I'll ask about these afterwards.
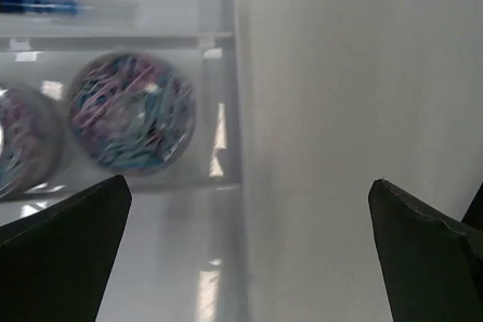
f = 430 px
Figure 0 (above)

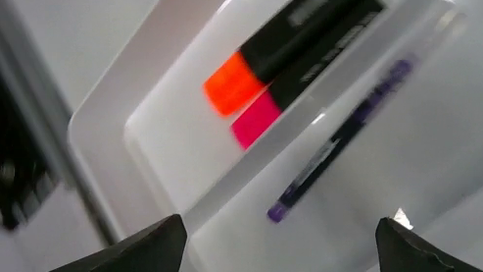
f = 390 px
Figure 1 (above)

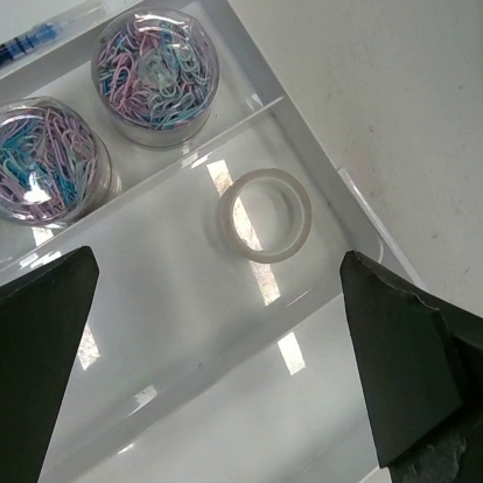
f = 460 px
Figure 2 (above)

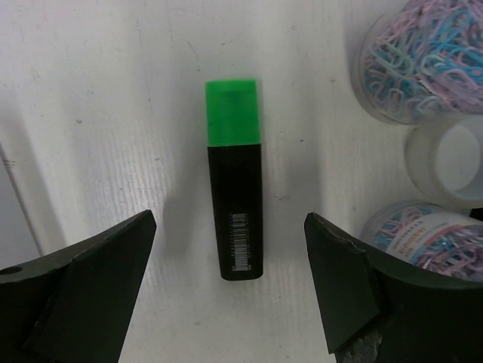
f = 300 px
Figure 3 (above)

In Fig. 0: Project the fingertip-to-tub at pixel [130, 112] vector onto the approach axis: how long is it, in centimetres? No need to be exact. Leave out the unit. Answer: 5
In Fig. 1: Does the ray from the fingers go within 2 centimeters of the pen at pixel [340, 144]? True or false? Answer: False.
